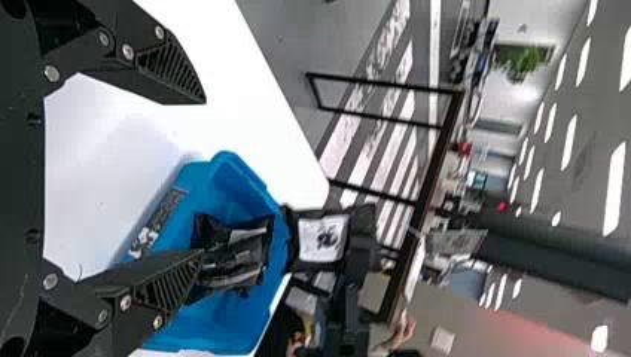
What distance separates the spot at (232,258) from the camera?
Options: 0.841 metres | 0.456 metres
0.456 metres

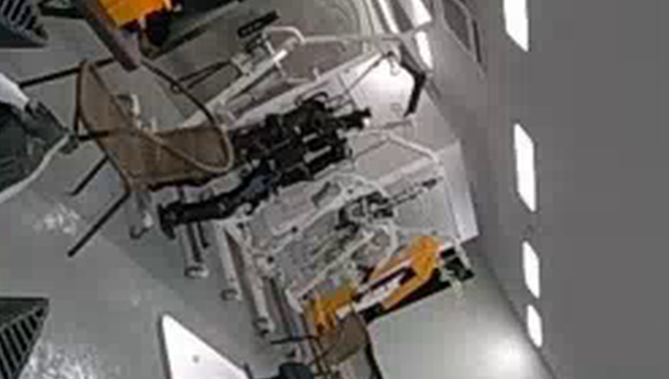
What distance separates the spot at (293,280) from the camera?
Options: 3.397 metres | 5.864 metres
5.864 metres

